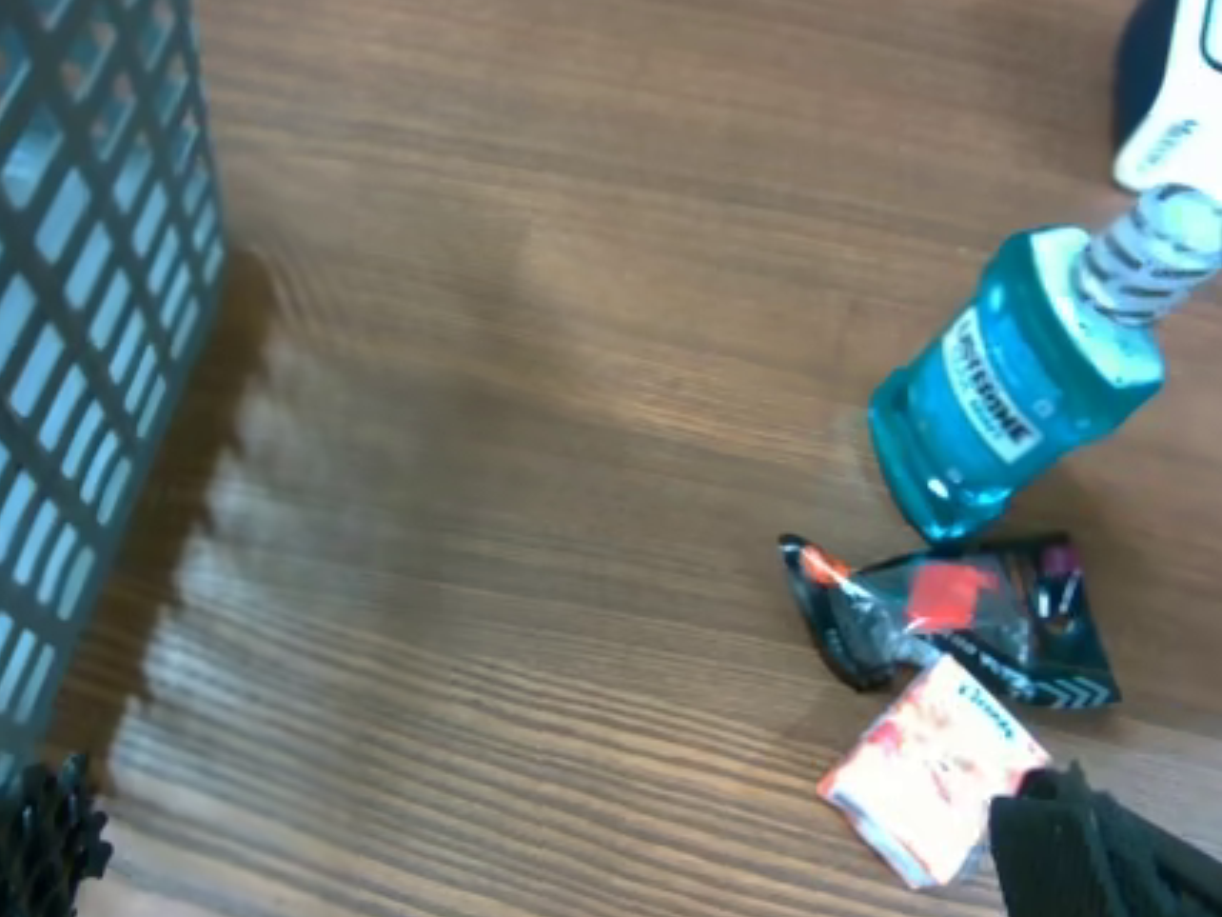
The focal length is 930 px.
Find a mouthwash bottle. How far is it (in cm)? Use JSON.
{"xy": [1040, 367], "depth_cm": 31.4}
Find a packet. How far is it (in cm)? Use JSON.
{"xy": [983, 604], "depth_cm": 37.8}
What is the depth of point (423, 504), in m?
0.403
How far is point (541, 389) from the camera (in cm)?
42.9
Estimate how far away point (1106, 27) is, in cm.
55.9
